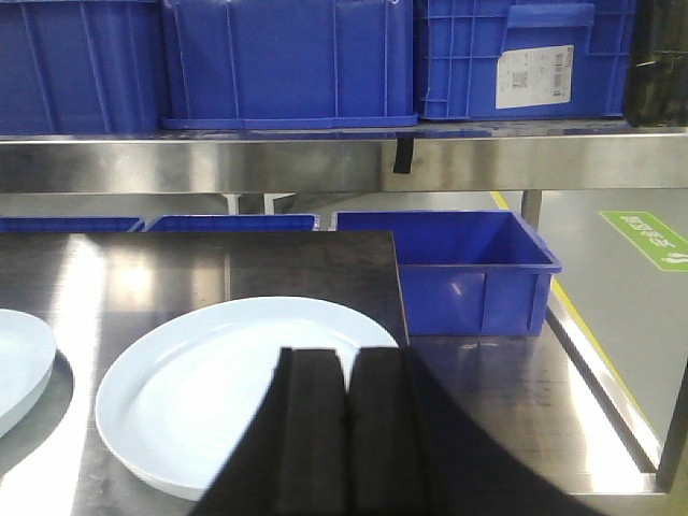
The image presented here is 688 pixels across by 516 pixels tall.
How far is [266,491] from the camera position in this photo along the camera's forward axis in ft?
0.25

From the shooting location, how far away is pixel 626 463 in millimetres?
855

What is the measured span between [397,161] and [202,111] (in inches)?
12.66

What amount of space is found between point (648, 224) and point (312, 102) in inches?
85.25

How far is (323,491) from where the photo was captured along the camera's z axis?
7.7 centimetres

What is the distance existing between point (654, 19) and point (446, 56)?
247 mm

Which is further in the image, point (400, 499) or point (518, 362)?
point (518, 362)

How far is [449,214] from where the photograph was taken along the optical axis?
140.8cm

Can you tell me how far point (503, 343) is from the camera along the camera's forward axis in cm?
117.9

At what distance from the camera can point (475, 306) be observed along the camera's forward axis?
118.6 centimetres

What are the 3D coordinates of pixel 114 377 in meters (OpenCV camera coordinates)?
(-0.143, 0.085, 0.336)

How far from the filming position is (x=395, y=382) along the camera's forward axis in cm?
10.4

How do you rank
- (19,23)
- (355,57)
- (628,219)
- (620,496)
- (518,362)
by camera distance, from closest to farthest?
(19,23) → (355,57) → (620,496) → (518,362) → (628,219)

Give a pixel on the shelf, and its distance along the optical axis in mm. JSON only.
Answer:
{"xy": [270, 161], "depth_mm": 582}

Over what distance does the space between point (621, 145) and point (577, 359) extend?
64.8 cm

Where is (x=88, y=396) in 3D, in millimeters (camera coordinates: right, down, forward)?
(-167, 101, 352)

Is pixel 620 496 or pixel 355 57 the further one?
pixel 620 496

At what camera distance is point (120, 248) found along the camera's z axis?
1.889 feet
